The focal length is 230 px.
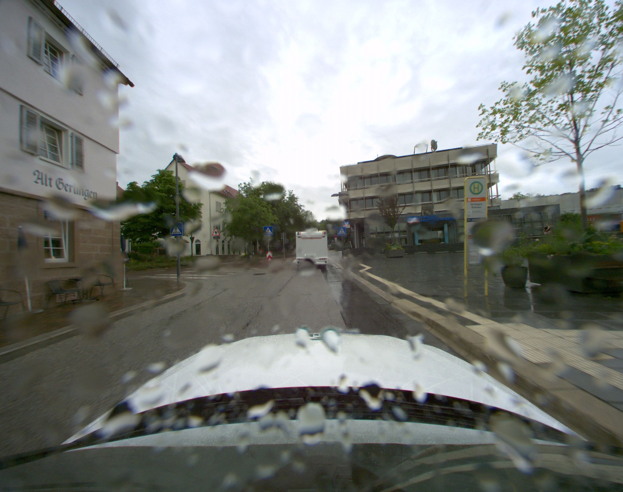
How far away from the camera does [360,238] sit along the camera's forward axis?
4731 centimetres

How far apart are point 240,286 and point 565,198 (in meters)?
93.8

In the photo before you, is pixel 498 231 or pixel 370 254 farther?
pixel 498 231

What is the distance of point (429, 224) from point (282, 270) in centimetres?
2410

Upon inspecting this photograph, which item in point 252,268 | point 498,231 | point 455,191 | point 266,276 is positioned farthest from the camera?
point 455,191

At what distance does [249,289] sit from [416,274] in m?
7.27

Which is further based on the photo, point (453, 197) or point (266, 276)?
point (453, 197)

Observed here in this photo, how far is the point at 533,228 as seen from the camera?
27.9 metres

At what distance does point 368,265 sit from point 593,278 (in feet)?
37.6

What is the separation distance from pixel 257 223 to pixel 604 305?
1926cm

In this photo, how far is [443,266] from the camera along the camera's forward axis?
1264 cm

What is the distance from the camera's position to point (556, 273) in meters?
6.06

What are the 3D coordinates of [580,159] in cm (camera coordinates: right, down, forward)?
(674, -214, 593)

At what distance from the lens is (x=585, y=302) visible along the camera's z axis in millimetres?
4818

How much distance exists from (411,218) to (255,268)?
75.1ft

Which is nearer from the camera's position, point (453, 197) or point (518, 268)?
point (518, 268)

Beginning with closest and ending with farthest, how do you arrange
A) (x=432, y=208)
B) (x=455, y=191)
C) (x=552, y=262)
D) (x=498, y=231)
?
(x=552, y=262)
(x=498, y=231)
(x=432, y=208)
(x=455, y=191)

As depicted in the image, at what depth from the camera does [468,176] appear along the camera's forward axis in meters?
5.84

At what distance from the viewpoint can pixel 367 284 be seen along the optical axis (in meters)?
8.91

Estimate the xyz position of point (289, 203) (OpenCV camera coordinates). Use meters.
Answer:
(-4.70, -7.25, 41.64)

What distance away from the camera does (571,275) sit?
18.5 ft

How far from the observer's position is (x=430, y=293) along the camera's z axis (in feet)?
21.7

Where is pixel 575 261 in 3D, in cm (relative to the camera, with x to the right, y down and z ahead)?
(616, 40, 553)
